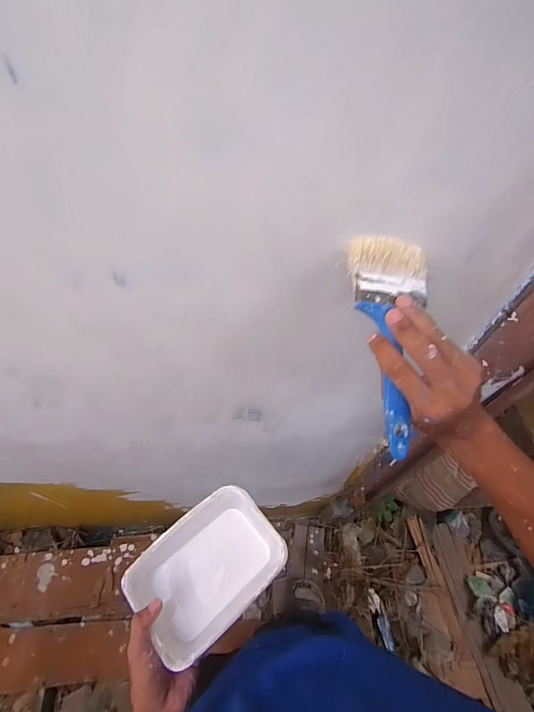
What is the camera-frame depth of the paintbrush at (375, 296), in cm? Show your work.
Opposite edges: (391, 237), (391, 459)
Real span across the view ≈ 19.6 cm
Span in the image = 459 - 237 = 222 px
Focal length ≈ 370 px
Depth = focal length · real span / span in the image = 370 · 19.6 / 222 = 32.7 cm
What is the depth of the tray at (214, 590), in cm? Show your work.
Opposite edges: (152, 644), (272, 524)
Real span across the view ≈ 21.0 cm
Span in the image = √((272 - 152)² + (644 - 524)²) = 170 px
Depth = focal length · real span / span in the image = 370 · 21.0 / 170 = 45.7 cm
